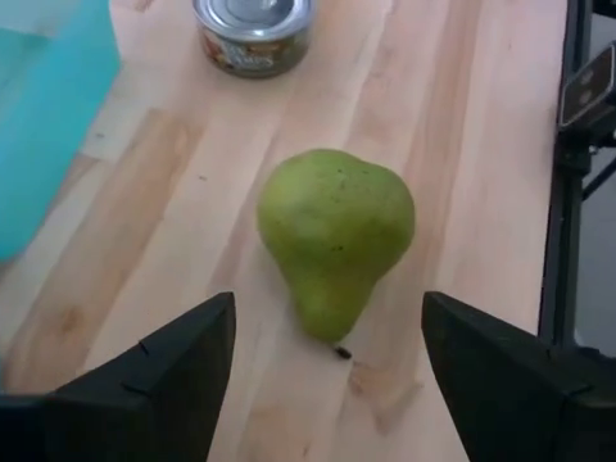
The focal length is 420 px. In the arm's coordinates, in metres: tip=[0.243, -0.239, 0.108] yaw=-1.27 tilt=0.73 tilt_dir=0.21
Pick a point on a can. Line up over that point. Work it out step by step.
Can: pixel (253, 30)
Spot straight below the gripper: (296, 355)
Offset right in the image ≈ -0.028 m
Offset up in the image ≈ 0.202 m
Image right, in the arm's axes = (cos(yaw), sin(yaw)) = (cos(-1.27), sin(-1.27)) = (0.296, -0.955)
Image up, in the arm's axes = (-sin(yaw), cos(yaw)) = (0.955, 0.296)
Move = offset right × image right + offset up × image up = -0.028 × (0.296, -0.955) + 0.202 × (0.955, 0.296) = (0.185, 0.087) m
New position = tip + move = (0.243, -0.239) + (0.185, 0.087) = (0.428, -0.152) m
Length of the move = √(0.185² + 0.087²) = 0.204 m
Already lined up (within 0.02 m)? 0.204 ≥ 0.02, so no
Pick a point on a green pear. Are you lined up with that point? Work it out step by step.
Green pear: pixel (335, 203)
Spot straight below the gripper: (296, 355)
Offset right in the image ≈ 0.013 m
Offset up in the image ≈ 0.058 m
Image right, in the arm's axes = (cos(yaw), sin(yaw)) = (cos(-1.27), sin(-1.27)) = (0.296, -0.955)
Image up, in the arm's axes = (-sin(yaw), cos(yaw)) = (0.955, 0.296)
Move = offset right × image right + offset up × image up = 0.013 × (0.296, -0.955) + 0.058 × (0.955, 0.296) = (0.059, 0.005) m
New position = tip + move = (0.243, -0.239) + (0.059, 0.005) = (0.302, -0.234) m
Length of the move = √(0.059² + 0.005²) = 0.059 m
Lined up (within 0.02 m)? 0.059 ≥ 0.02, so no
